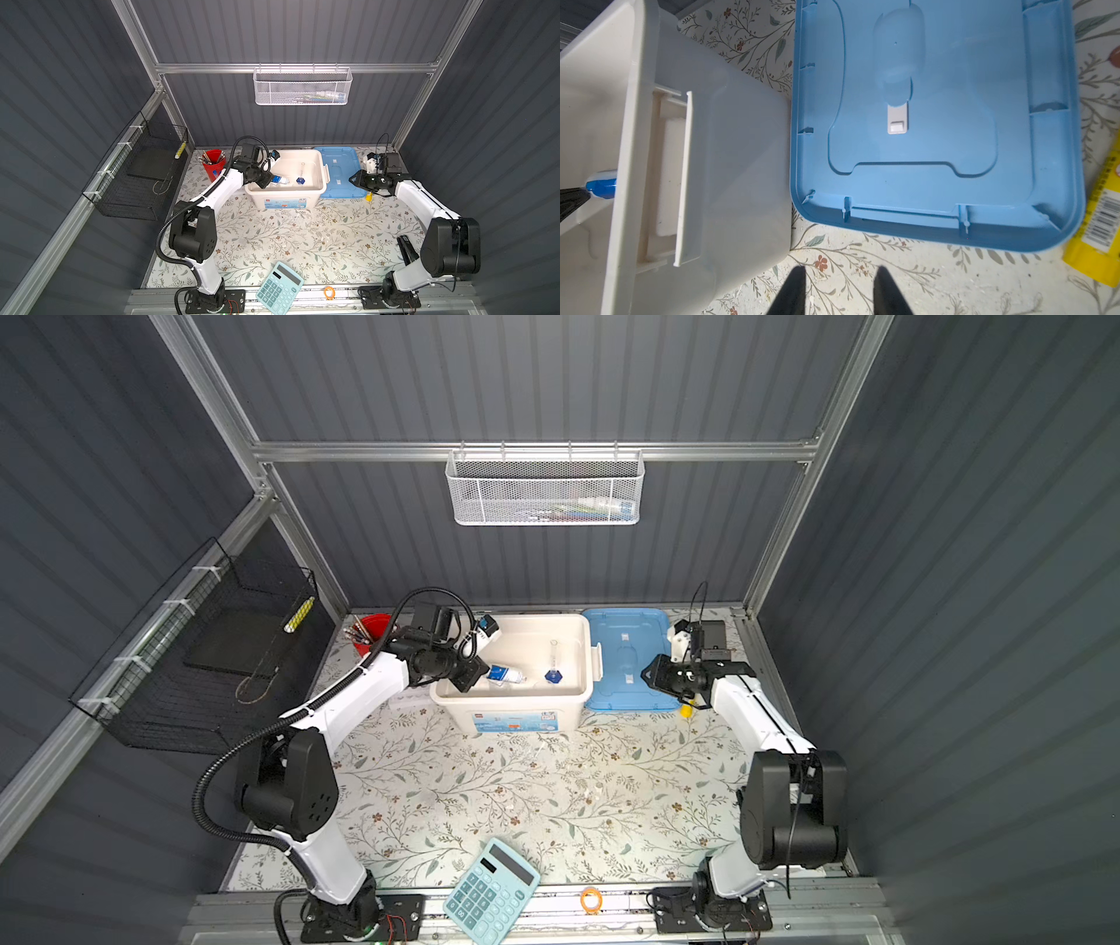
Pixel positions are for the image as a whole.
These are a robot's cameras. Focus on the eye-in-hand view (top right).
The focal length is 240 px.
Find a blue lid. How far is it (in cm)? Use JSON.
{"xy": [935, 82], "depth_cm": 21.4}
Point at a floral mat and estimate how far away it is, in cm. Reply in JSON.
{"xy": [917, 286], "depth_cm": 20.9}
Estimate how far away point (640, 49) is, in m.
0.143
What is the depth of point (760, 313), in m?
0.297
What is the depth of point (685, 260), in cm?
13.2
